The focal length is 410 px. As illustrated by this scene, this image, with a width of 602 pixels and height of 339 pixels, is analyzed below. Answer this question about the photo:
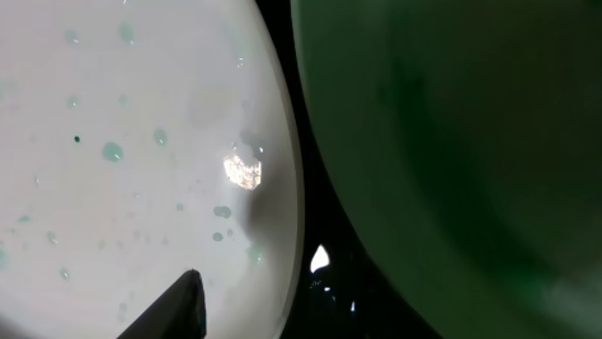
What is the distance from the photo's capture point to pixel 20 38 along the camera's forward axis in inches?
4.00

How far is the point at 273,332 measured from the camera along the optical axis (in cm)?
10.2

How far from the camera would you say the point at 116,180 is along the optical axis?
0.110 meters

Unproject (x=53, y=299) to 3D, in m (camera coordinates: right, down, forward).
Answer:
(-0.084, 0.044, 0.135)

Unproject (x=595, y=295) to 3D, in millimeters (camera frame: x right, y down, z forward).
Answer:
(59, 25, 87)

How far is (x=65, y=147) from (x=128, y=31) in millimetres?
41

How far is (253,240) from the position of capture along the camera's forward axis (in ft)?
0.338

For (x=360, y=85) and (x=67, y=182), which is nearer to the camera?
(x=360, y=85)

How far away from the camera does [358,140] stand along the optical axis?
0.273ft

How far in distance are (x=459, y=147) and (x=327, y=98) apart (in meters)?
0.028

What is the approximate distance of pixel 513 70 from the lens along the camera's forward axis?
0.249 ft

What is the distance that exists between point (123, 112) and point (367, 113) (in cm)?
6.1

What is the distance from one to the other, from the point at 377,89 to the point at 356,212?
26mm

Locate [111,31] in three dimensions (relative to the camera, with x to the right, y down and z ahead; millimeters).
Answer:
(-45, -33, 93)

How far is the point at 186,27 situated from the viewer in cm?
8.9

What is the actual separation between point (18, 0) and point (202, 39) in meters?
0.053

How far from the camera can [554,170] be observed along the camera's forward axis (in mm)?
81

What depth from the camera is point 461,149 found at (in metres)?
0.083

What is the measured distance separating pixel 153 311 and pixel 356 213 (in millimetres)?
44

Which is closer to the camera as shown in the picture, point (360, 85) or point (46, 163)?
point (360, 85)
